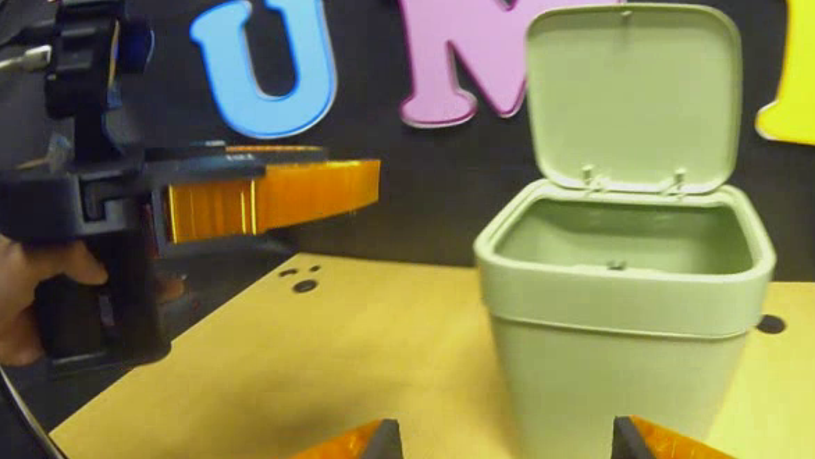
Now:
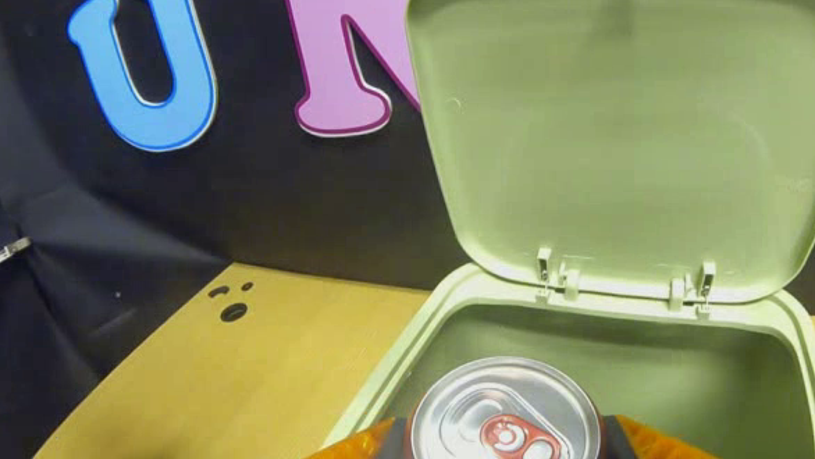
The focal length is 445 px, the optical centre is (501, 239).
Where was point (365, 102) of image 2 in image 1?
[456, 102]
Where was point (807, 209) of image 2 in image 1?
[726, 132]
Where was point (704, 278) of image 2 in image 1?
[679, 178]
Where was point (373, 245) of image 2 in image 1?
[441, 220]
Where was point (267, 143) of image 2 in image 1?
[367, 132]
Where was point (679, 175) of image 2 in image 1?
[657, 118]
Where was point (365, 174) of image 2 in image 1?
[448, 158]
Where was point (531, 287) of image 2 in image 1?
[579, 190]
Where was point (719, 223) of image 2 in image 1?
[681, 143]
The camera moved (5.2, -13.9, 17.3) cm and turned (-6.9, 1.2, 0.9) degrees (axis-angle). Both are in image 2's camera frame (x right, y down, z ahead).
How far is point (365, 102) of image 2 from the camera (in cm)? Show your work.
Same point in image 1: (456, 102)
Lens distortion: too large to triangulate
Estimated depth ≈ 40.1 cm
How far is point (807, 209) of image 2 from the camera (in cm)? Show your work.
Same point in image 1: (726, 132)
Lens distortion: too large to triangulate
Estimated depth ≈ 16.9 cm
